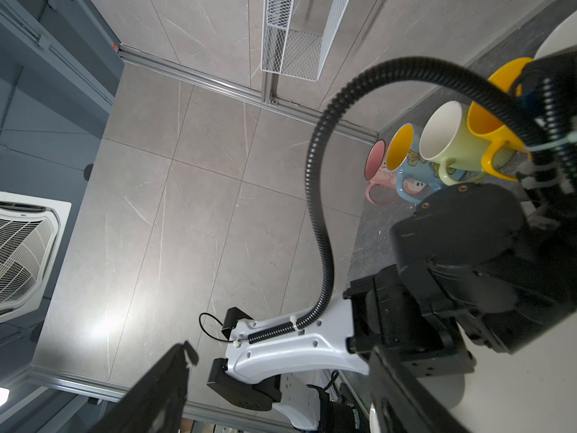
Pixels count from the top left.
In this image, the depth of the spot at (513, 414) is roughly 28.6 cm.
The actual distance between the spot at (548, 415) and the spot at (448, 160) is close to 28.7 cm.
The real-world distance between the spot at (390, 402) and the spot at (435, 56) is approximately 67.4 cm.
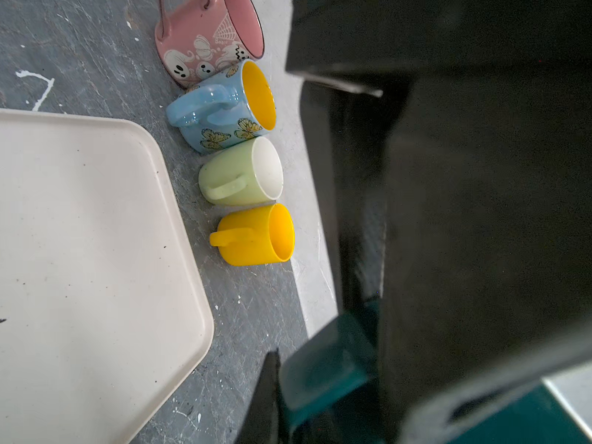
In this image, the depth of the spot at (87, 294) is roughly 21.4 cm.
The actual distance between the spot at (58, 360) and the spot at (195, 234) is close to 17.8 cm.
The real-world distance between the spot at (244, 121) and the spot at (33, 217) is approximately 21.2 cm.
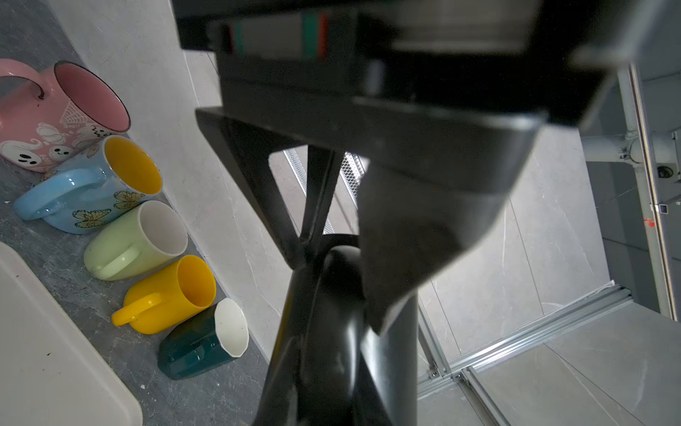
In this image, the depth of the spot at (87, 167) is roughly 27.6 cm.
The actual distance between the spot at (608, 379) and the spot at (82, 73) is close to 111.8 cm.
The real-world distance between the spot at (245, 291) and the spot at (53, 302) is approximately 38.6 cm.
